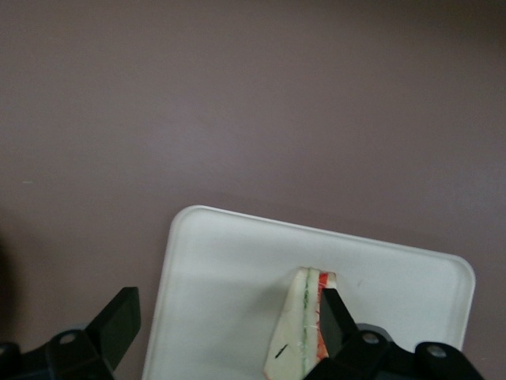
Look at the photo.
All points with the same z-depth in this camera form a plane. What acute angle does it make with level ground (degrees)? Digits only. 1
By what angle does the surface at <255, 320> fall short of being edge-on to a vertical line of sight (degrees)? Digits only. 89
